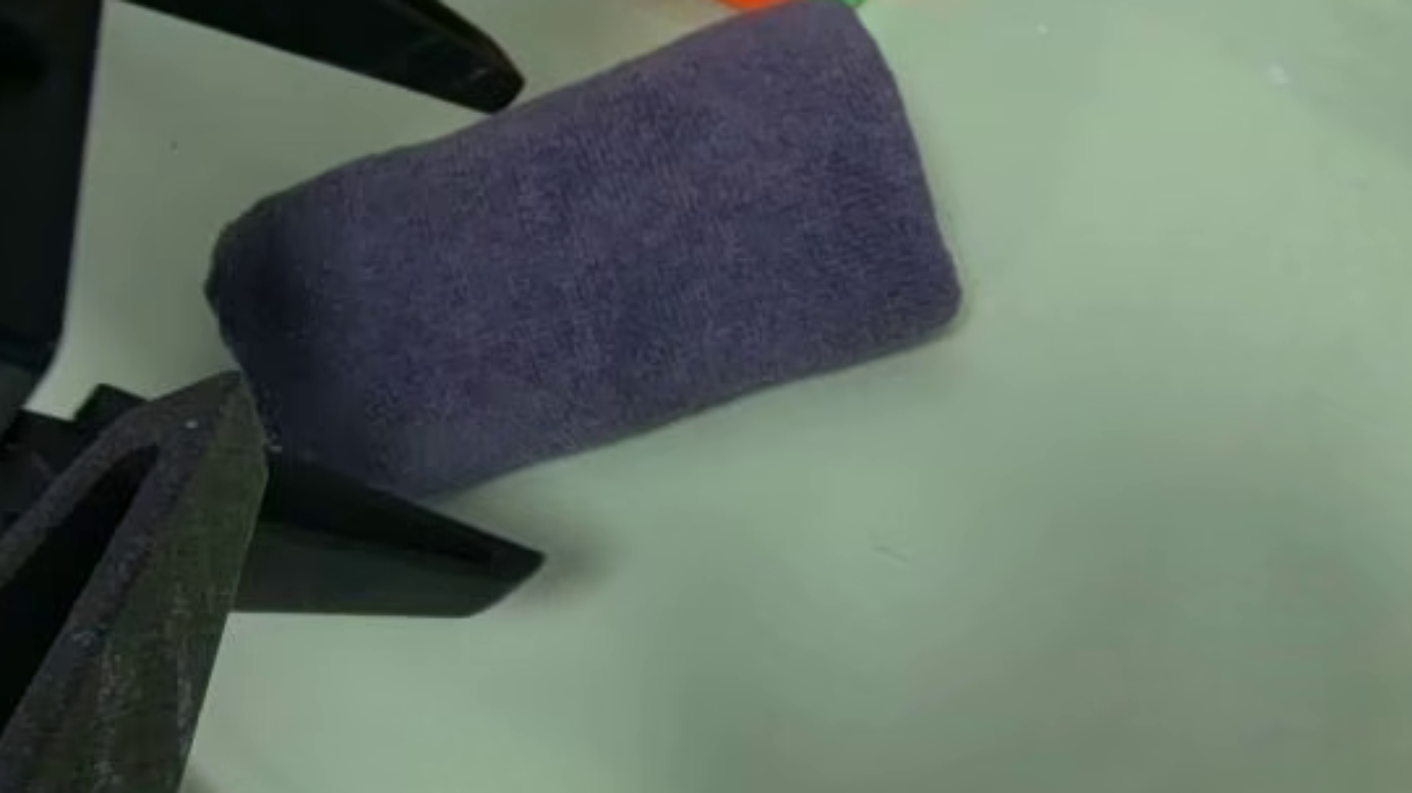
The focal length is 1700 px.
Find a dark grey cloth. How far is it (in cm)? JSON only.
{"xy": [562, 275], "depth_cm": 26.6}
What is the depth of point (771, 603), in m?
0.278
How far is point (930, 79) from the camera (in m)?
0.323
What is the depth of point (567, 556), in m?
0.289
